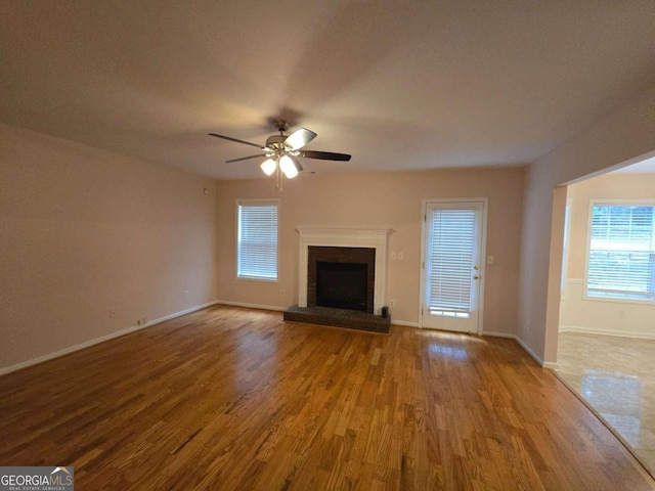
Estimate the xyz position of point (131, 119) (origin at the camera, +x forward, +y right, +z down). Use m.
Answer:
(2.49, -1.81, -1.17)

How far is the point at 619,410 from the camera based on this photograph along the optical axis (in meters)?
2.36

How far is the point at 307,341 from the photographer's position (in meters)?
3.79

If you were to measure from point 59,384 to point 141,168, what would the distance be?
2859mm

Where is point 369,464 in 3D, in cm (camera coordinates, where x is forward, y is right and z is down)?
(177, 28, 144)

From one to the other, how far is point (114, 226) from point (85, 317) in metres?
1.21

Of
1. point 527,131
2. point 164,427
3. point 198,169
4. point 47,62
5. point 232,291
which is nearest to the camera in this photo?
point 47,62

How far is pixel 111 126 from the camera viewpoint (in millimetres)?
2682

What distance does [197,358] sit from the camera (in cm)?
320

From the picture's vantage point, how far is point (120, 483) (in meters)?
1.60

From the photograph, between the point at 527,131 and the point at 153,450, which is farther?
the point at 527,131

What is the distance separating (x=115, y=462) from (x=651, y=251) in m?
6.70

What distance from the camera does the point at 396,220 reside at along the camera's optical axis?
14.7 ft

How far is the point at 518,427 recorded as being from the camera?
215cm

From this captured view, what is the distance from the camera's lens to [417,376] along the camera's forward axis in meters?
2.90

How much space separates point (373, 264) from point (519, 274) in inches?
84.6

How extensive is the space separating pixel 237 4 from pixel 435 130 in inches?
78.3

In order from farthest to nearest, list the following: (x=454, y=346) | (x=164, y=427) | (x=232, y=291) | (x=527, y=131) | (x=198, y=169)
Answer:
(x=232, y=291)
(x=198, y=169)
(x=454, y=346)
(x=527, y=131)
(x=164, y=427)

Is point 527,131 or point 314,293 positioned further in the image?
point 314,293

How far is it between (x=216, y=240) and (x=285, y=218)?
161 centimetres

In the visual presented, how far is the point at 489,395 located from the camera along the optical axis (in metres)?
2.58

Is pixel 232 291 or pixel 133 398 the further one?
pixel 232 291

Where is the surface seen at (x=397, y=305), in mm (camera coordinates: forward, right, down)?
(4527, 1176, 1004)
